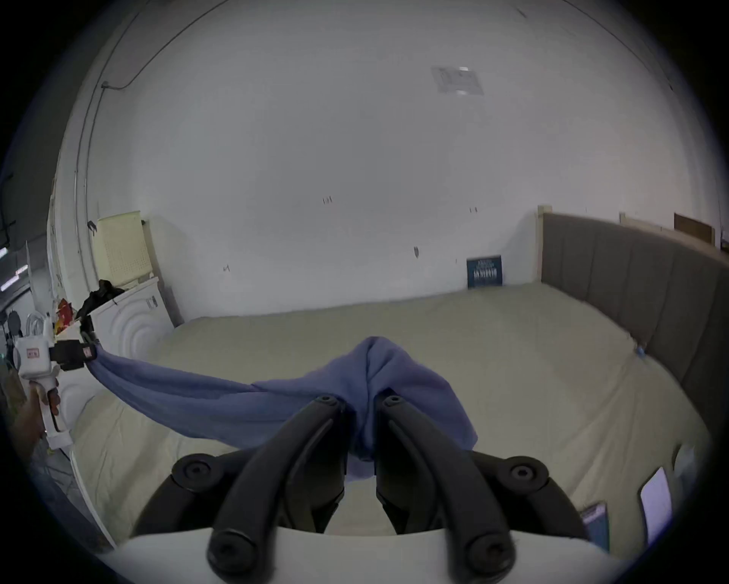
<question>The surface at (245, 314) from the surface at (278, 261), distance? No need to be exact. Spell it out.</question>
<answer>sixteen inches</answer>
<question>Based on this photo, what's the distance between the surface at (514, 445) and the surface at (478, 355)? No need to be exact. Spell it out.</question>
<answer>ten inches</answer>
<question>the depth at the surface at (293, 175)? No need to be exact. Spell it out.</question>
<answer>thirty-two inches</answer>
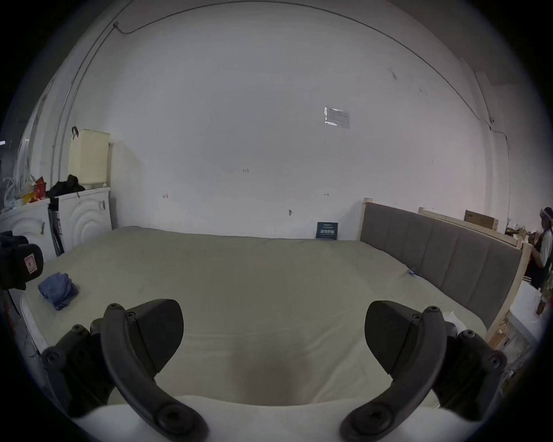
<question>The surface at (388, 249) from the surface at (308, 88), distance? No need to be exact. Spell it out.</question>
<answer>fifty-one inches</answer>
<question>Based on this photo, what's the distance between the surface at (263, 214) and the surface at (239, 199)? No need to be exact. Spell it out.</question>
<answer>eight inches</answer>
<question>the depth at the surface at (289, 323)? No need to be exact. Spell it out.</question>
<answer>sixteen inches</answer>
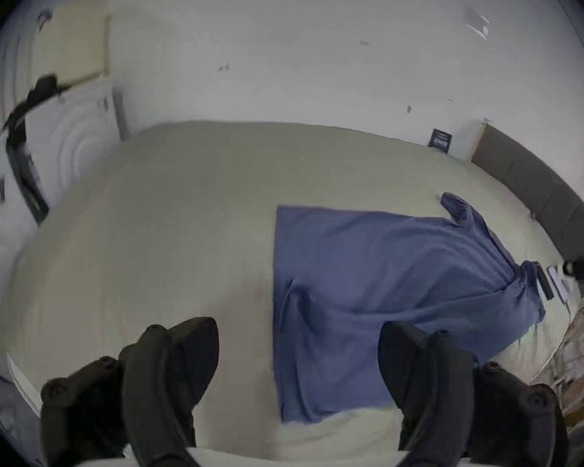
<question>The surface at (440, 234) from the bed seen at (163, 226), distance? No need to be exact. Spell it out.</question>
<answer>twenty-two inches</answer>
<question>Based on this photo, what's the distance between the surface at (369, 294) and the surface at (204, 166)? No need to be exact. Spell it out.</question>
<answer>nineteen inches</answer>
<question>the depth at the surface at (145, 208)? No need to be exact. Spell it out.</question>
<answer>fourteen inches</answer>
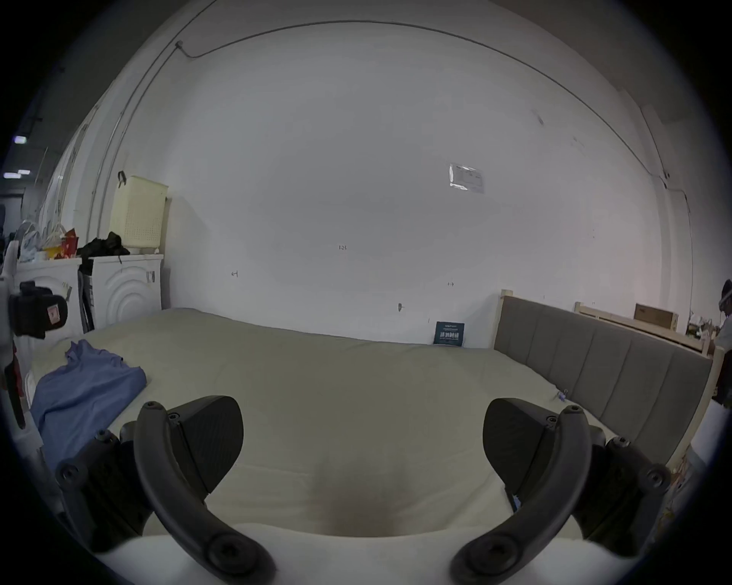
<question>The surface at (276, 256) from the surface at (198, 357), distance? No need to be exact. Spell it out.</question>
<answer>twenty-seven inches</answer>
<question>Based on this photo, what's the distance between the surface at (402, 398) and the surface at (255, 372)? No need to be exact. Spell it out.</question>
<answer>eighteen inches</answer>
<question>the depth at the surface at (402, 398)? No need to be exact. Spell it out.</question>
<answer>twenty-three inches</answer>
